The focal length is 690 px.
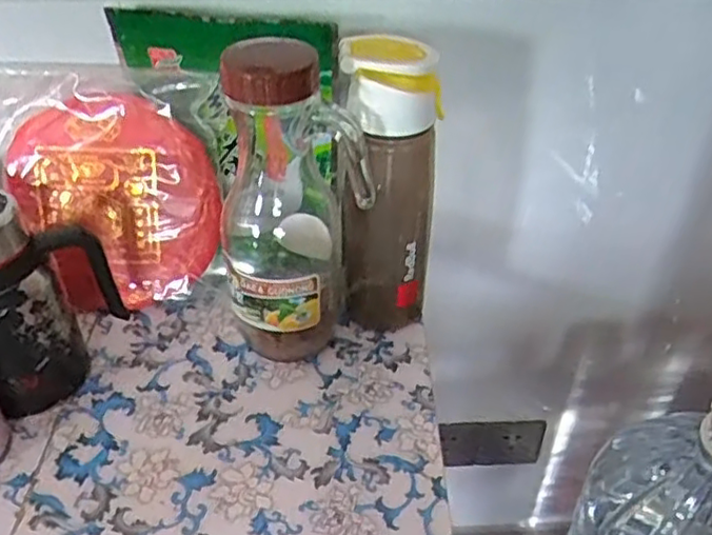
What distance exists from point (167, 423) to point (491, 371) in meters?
0.420

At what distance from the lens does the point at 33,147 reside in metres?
0.575

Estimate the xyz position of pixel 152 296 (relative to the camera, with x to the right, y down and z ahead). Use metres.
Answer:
(-0.182, 0.026, 0.621)

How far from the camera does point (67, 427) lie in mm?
530

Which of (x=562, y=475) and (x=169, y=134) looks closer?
(x=169, y=134)

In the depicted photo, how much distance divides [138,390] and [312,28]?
314 mm

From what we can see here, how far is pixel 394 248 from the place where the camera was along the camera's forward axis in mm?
631

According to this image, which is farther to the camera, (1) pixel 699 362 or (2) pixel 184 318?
(1) pixel 699 362

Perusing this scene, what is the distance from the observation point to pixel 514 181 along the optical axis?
0.688 metres

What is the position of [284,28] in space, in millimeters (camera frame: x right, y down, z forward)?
(-52, -174, 507)

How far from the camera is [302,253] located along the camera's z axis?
593 mm

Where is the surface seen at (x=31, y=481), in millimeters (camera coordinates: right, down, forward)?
(-232, 153, 494)

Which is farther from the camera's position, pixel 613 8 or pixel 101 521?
pixel 613 8

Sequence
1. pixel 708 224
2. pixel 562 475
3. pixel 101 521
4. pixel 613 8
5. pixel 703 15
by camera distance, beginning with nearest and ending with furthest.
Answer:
pixel 101 521 → pixel 613 8 → pixel 703 15 → pixel 708 224 → pixel 562 475

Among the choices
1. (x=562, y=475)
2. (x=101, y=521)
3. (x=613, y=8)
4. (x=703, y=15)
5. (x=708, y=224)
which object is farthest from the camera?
(x=562, y=475)

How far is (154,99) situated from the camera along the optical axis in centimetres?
55.9

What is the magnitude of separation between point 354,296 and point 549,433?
412 mm

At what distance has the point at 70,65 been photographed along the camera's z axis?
553 millimetres

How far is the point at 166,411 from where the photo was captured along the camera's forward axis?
0.542 meters

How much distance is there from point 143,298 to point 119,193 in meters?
0.098

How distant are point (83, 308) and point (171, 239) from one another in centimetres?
10.1

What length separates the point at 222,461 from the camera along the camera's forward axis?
1.663 ft

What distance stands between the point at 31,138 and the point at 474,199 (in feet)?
1.306
